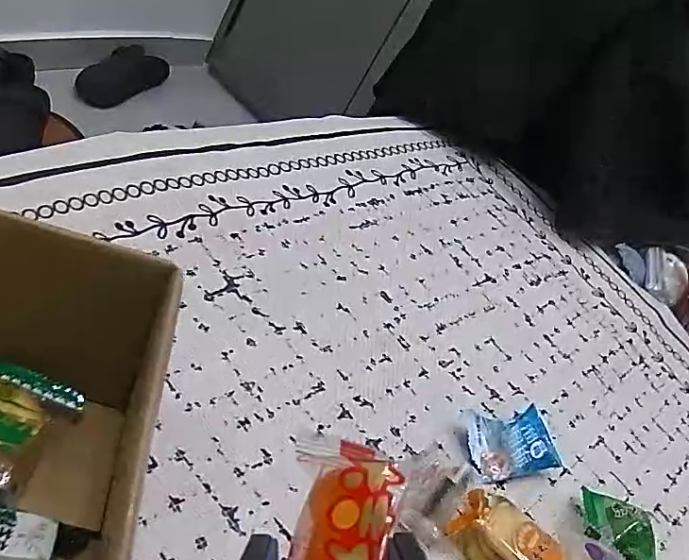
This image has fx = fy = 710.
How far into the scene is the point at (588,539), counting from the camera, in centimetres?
36.3
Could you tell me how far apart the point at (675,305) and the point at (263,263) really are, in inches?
18.6
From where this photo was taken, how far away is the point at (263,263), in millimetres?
442
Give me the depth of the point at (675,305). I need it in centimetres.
68.9
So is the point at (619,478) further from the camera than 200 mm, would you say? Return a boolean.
True
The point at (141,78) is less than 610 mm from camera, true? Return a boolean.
False
